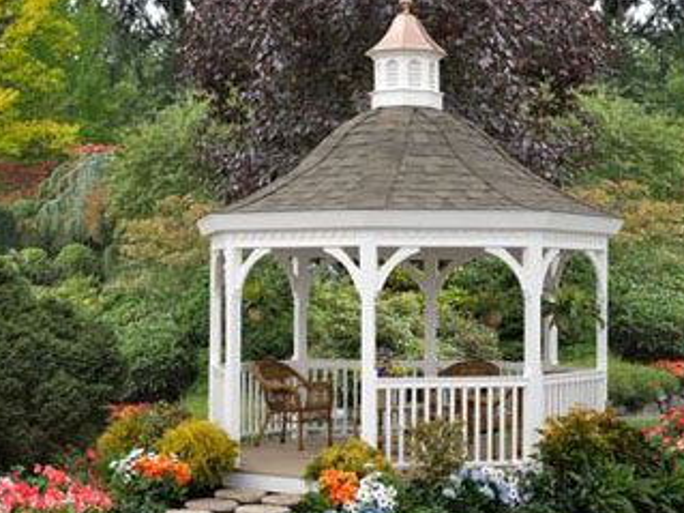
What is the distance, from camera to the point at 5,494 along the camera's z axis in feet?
31.1

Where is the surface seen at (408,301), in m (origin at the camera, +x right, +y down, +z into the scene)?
(0.88, 0.60, 18.82)

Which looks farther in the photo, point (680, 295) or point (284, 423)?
point (680, 295)

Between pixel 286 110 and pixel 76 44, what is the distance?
6.33 metres

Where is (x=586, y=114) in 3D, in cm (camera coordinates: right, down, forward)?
(326, -189, 1896)

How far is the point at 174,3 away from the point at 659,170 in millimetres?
8090

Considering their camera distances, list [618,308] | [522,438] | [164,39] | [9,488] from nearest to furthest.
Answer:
[9,488], [522,438], [618,308], [164,39]

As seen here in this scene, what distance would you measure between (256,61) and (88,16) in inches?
266

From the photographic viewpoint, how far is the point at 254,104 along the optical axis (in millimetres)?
17379

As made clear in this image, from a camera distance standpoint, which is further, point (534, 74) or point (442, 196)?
point (534, 74)

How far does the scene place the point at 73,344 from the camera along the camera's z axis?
12.1 m

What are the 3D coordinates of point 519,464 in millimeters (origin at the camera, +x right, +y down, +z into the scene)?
(1418, 1659, 11316)

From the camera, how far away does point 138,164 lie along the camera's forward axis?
2001 centimetres

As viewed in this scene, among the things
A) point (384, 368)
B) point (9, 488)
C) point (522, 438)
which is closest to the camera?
point (9, 488)

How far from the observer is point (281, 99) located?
17264 mm

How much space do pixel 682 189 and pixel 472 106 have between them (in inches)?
205

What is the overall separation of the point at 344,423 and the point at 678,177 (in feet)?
30.2

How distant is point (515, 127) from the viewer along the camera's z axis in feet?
56.4

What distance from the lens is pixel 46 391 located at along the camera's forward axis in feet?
38.9

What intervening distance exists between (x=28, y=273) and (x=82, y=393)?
9035mm

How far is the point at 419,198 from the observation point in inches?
440

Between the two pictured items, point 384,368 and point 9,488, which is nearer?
point 9,488

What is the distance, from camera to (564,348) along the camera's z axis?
19683mm
